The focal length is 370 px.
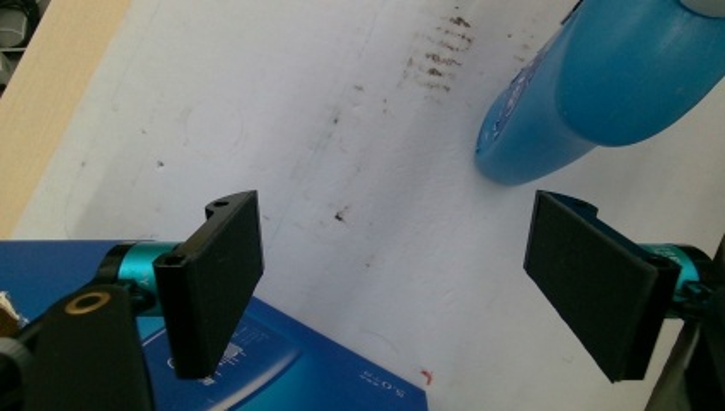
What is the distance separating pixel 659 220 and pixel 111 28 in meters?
0.476

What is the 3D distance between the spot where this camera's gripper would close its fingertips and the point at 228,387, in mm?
119

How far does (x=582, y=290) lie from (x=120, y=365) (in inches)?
3.56

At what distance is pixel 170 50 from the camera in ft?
1.019

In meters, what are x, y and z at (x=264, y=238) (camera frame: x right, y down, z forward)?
(-0.078, 0.026, 0.293)

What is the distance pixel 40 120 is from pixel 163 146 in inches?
5.14

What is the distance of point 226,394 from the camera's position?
0.165m

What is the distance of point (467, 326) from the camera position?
0.276m

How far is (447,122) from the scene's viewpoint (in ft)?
0.944

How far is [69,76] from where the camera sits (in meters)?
0.331

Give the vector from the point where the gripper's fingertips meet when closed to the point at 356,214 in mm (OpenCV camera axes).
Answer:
(-14, 0, 174)

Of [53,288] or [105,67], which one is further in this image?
[105,67]

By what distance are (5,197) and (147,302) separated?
37.3 centimetres

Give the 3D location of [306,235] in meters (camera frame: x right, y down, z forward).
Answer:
(-0.044, 0.023, 0.290)

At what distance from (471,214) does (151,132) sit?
10.54 inches

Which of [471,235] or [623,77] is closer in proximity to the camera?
[623,77]

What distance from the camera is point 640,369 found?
72 mm

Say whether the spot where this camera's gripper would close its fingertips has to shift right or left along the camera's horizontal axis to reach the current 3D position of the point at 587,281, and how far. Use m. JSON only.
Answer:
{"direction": "right", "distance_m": 0.041}

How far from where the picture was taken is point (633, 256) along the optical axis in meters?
0.070

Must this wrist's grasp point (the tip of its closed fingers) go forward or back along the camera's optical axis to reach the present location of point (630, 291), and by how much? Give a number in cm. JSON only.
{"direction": "back", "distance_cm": 4.4}

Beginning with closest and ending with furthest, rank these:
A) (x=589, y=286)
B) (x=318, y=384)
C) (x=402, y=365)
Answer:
(x=589, y=286) < (x=318, y=384) < (x=402, y=365)

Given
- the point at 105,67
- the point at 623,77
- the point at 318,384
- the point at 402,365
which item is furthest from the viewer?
the point at 105,67

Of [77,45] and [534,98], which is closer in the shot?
[534,98]

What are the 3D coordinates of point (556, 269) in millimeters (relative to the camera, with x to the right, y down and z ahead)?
(50, 16, 95)

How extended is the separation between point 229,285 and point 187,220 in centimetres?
24.0

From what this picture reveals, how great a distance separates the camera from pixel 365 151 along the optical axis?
0.291m

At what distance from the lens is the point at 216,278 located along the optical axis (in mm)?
80
